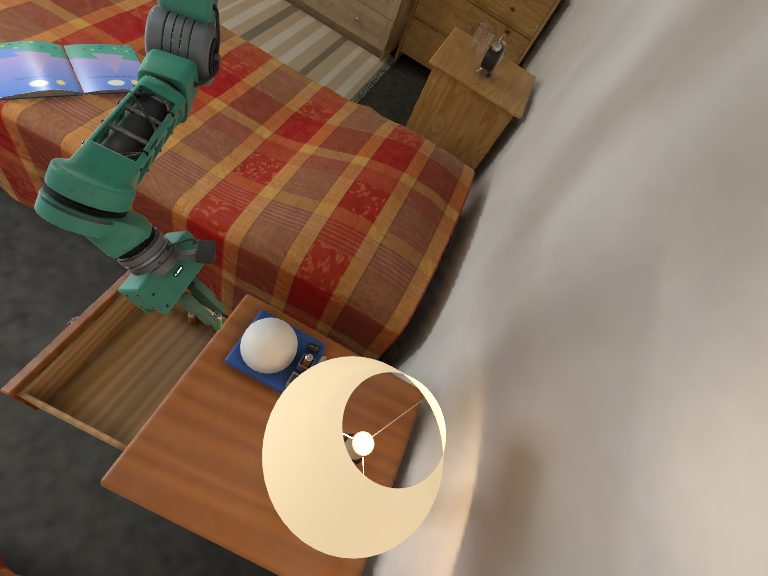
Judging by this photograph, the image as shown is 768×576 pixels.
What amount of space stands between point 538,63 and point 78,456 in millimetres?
2610

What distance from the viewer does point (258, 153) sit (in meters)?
1.279

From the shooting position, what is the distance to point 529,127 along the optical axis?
1.399 m

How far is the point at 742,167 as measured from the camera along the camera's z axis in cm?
36.5

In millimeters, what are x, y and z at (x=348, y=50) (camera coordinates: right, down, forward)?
(-242, -1618, 2647)

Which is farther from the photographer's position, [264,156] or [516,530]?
[264,156]

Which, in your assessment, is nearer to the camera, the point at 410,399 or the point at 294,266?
the point at 410,399

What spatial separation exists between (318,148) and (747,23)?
3.556 feet

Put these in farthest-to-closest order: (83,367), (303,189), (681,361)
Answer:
(303,189)
(83,367)
(681,361)

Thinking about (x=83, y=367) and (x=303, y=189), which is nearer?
(x=83, y=367)

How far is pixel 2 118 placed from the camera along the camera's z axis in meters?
1.078

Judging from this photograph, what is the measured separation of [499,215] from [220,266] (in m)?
0.866

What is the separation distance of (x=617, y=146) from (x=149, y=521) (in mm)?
1484

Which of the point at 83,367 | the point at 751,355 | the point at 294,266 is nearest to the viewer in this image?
the point at 751,355

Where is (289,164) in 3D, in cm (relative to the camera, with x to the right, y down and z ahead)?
(-30.6, -40.0, 126.0)

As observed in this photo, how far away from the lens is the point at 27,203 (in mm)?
1392

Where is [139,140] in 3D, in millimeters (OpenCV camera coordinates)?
(-328, -198, 521)

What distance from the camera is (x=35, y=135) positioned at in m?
1.080

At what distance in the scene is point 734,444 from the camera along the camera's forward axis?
248mm

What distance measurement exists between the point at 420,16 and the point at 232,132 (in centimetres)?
189.1

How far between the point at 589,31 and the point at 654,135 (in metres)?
1.060

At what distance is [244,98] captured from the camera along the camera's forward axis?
1.381 meters

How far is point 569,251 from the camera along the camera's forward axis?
1.967ft
